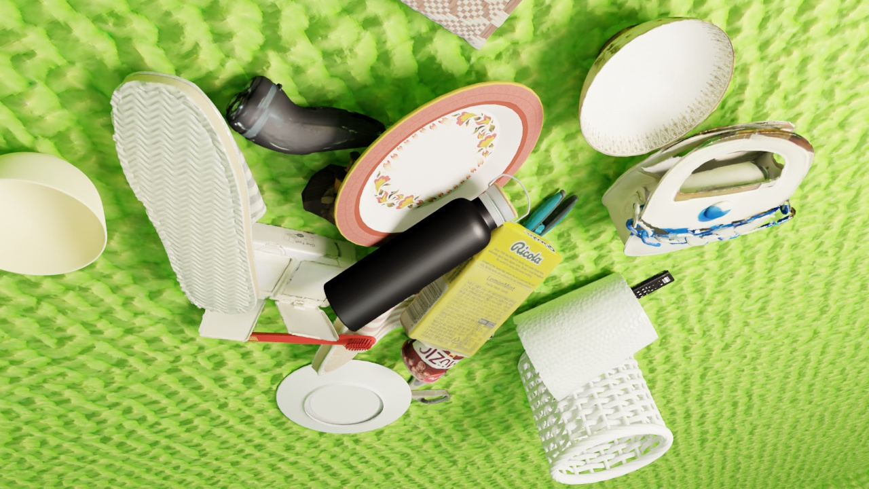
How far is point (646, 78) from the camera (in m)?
0.548
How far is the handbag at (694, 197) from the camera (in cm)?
66.8
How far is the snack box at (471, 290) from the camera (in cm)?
74.1
